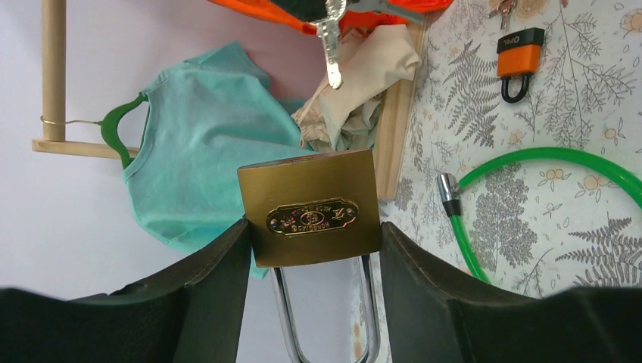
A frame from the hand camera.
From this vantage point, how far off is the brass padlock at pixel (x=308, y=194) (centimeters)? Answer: 13.4cm.
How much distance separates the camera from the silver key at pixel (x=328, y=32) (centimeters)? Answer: 14.1cm.
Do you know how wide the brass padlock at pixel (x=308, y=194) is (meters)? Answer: 0.055m.
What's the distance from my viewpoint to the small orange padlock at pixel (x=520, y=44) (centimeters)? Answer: 33.4cm.
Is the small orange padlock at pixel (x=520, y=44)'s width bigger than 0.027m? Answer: Yes.
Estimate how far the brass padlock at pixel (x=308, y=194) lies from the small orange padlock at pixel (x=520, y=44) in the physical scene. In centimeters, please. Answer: 32.7cm.
